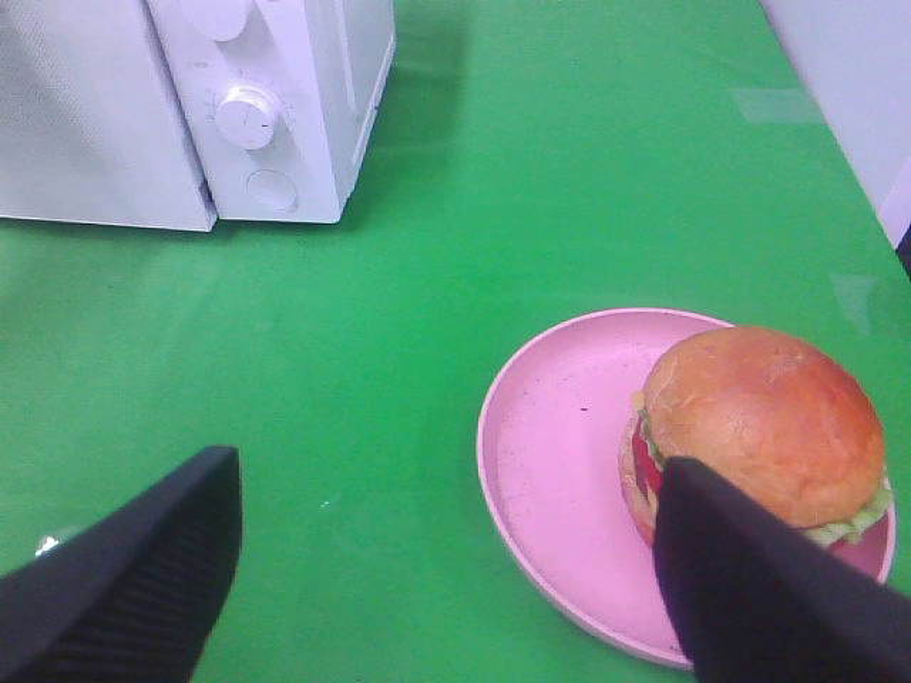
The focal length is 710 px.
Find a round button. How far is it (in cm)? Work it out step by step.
Pixel: (274, 191)
Edges: (248, 190), (296, 190)
Span in pixels = 296 - 248 = 48 px
Actual span ≈ 3.5 cm
Distance = focal length × actual span / span in pixels = 710 × 3.5 / 48 = 51.8 cm
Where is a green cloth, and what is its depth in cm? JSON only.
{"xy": [574, 157], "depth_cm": 59.7}
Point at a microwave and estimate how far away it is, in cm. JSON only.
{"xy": [175, 114], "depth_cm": 46.3}
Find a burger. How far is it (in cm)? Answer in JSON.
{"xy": [750, 401], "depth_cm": 30.2}
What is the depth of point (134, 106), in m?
0.460
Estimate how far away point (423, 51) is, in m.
0.730
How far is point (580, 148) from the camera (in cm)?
60.6
